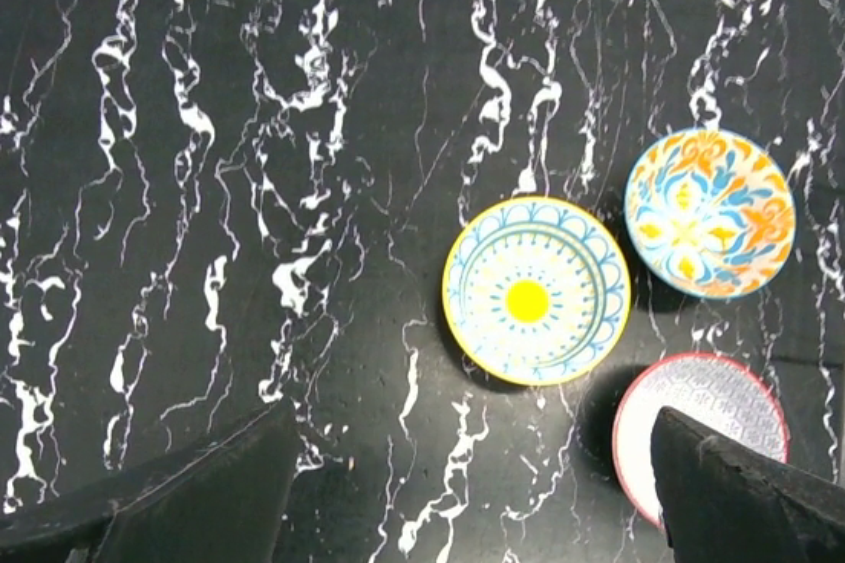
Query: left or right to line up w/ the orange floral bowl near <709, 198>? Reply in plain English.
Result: Horizontally, the orange floral bowl near <709, 198> is offset from the gripper to the right.
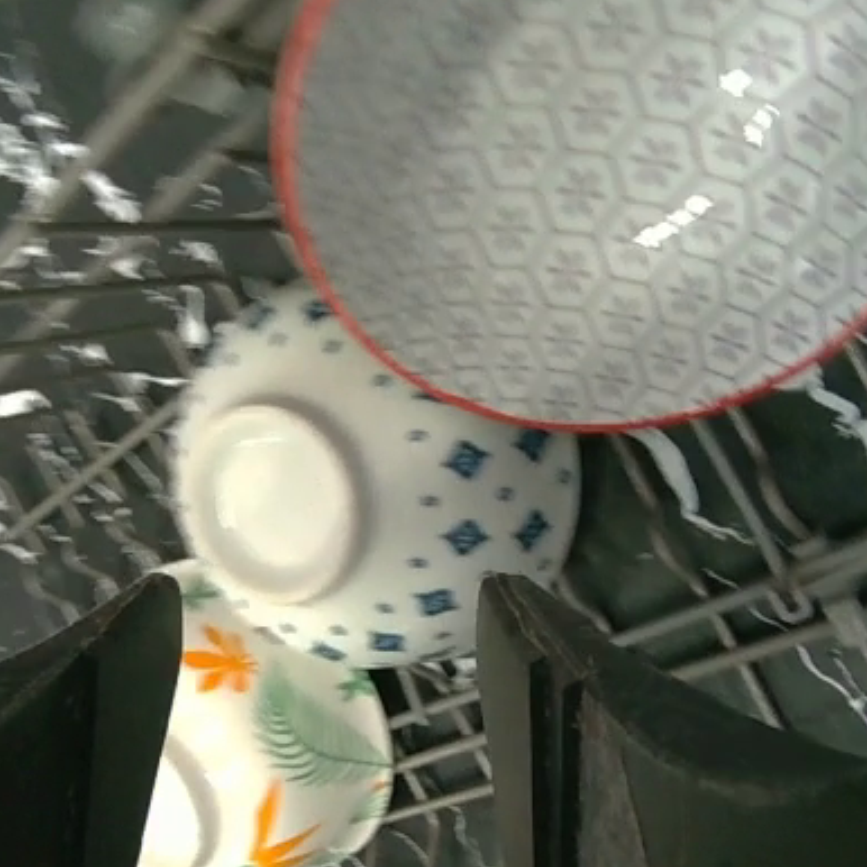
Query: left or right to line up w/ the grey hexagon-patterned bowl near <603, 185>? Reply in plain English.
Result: Horizontally, the grey hexagon-patterned bowl near <603, 185> is offset from the gripper to the right.
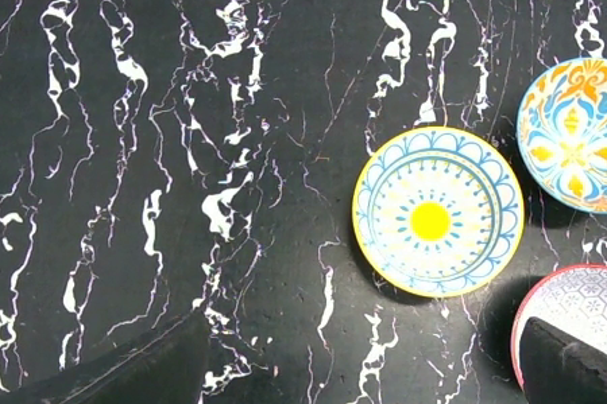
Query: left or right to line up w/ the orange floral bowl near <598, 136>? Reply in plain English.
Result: Horizontally, the orange floral bowl near <598, 136> is offset from the gripper to the right.
